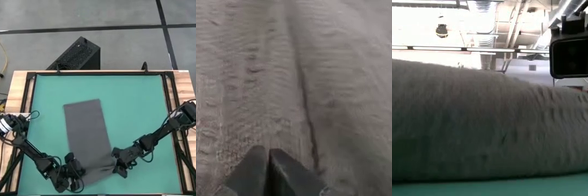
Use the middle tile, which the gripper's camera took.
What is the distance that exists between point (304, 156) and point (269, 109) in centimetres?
2.3

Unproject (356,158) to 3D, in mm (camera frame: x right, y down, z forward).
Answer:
(21, 22, 107)

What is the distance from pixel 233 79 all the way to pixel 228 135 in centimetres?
2.4

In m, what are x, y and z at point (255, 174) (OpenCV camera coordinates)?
(-0.011, 0.021, 0.081)

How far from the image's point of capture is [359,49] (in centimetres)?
11.8

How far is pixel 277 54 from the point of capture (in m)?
0.129

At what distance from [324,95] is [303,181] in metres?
0.046

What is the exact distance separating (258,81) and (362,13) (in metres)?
0.052

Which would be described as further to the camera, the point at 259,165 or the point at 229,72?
the point at 229,72

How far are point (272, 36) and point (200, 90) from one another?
4.2cm

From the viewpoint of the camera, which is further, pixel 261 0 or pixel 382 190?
pixel 261 0

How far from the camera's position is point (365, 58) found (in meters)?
0.116

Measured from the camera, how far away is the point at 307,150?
11.2 cm

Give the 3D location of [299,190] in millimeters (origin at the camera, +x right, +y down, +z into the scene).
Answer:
(1, 23, 73)

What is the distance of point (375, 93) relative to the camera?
0.359 ft

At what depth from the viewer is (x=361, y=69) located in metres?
0.114

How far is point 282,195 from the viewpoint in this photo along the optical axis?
0.081 meters

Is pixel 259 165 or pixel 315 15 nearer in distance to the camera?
pixel 259 165

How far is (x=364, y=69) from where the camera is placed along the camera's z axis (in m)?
0.114

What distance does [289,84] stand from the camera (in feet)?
0.404

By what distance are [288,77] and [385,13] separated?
4.6cm
